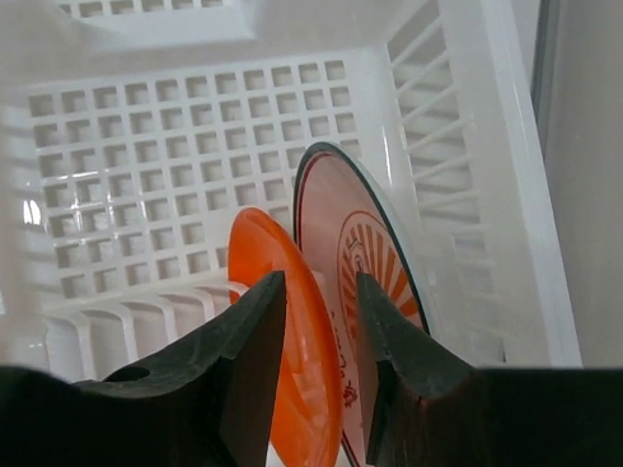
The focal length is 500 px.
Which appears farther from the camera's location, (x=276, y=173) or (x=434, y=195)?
(x=276, y=173)

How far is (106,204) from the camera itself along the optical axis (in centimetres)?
33.6

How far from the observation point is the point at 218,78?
350 mm

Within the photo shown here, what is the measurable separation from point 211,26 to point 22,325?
220 millimetres

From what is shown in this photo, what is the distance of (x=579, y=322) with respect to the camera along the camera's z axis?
379mm

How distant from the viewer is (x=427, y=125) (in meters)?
0.317

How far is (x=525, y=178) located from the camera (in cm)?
24.0

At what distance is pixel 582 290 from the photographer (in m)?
0.378

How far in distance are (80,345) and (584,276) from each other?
36.2cm

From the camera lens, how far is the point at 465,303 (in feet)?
1.013

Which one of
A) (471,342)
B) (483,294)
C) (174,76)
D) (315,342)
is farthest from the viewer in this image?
(174,76)

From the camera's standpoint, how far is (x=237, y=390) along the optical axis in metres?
0.083

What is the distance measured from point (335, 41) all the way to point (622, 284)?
0.871ft

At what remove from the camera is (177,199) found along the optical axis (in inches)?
13.58

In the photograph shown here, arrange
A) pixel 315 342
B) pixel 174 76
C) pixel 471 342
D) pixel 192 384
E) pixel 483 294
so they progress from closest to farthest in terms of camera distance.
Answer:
pixel 192 384 < pixel 315 342 < pixel 483 294 < pixel 471 342 < pixel 174 76

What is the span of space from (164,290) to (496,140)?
0.757 ft

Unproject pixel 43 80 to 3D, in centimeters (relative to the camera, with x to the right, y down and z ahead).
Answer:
(-17.4, -9.9, 32.8)

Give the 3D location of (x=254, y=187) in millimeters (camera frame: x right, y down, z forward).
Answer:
(-39, -32, 353)

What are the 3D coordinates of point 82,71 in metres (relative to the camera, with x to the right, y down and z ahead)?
(-0.150, -0.106, 0.330)

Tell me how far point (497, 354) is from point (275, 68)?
0.794ft

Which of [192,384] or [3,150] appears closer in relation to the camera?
[192,384]

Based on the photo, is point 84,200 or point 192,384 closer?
point 192,384
